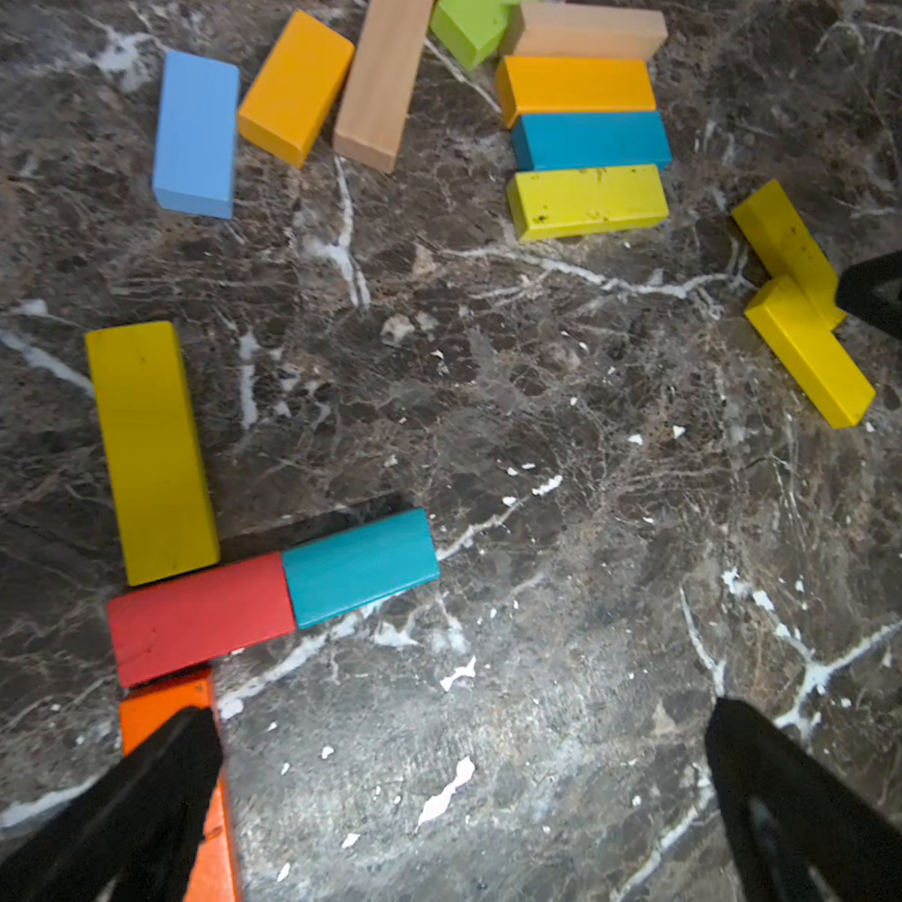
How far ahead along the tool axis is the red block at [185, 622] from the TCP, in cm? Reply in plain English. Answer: Along the tool axis, the red block at [185, 622] sits beyond the tool tip by 7.4 centimetres.
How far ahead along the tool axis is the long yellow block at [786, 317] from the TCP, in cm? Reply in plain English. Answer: Along the tool axis, the long yellow block at [786, 317] sits beyond the tool tip by 23.3 centimetres.
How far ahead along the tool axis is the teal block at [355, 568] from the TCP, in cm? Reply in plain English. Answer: Along the tool axis, the teal block at [355, 568] sits beyond the tool tip by 9.7 centimetres.
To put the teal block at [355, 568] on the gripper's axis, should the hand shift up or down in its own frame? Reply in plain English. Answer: For pointing at the teal block at [355, 568], the required vertical shift in the tool frame is down.
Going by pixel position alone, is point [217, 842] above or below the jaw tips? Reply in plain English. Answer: Point [217, 842] appears below the jaw tips in the image.
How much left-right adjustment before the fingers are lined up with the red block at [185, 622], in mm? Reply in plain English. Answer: Relative to the jaws, the side-to-side position of the red block at [185, 622] is 98 millimetres left.
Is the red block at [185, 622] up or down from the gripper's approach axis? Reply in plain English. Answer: In the end effector's frame, pointing straight at the red block at [185, 622] requires the gripper to move down.
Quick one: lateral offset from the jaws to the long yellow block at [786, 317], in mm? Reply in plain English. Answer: The off-center distance of the long yellow block at [786, 317] from the gripper centerline is 195 millimetres right.
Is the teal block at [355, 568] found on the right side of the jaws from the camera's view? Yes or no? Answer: No.
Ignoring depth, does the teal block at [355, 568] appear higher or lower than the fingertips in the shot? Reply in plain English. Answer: In the shot, the teal block at [355, 568] appears higher than the fingertips.
